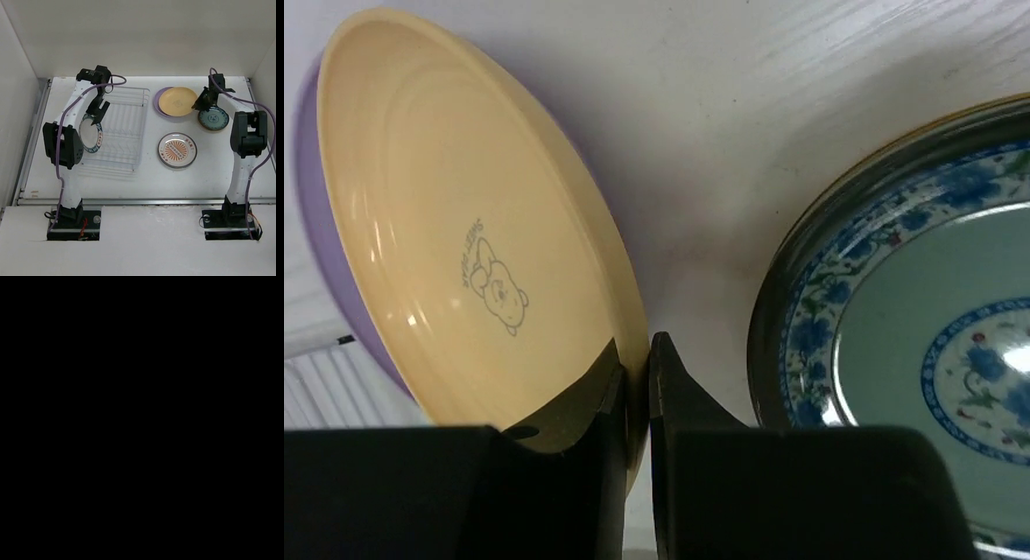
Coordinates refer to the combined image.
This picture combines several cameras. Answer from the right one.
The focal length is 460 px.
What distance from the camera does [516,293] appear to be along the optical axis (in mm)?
181

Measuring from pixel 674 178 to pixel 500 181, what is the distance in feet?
0.20

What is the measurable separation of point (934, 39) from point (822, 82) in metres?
0.03

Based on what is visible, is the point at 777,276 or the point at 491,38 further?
the point at 491,38

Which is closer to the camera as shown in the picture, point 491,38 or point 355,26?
point 355,26

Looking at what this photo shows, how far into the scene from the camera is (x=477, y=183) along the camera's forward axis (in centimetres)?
17.1

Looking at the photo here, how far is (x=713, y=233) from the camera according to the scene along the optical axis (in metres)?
0.17

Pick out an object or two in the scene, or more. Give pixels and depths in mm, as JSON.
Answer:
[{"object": "dark green plate", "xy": [913, 338], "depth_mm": 136}, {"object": "yellow plate", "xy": [458, 222], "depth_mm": 188}, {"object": "lilac plate", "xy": [324, 256], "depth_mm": 250}]

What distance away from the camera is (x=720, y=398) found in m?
0.19

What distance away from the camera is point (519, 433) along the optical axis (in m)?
0.07

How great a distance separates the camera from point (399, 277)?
0.717 feet

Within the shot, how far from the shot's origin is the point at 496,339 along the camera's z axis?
200 mm

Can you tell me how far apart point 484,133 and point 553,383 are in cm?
9.5

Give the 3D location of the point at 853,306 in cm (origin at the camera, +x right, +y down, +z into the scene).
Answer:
(5.9, 0.7, 14.0)

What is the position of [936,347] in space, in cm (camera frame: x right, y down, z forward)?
(8.2, 1.9, 13.4)

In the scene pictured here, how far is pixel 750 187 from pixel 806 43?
0.148 ft

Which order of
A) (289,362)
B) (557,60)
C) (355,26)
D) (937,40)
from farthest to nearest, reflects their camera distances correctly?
(289,362), (557,60), (355,26), (937,40)

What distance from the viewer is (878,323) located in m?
0.14
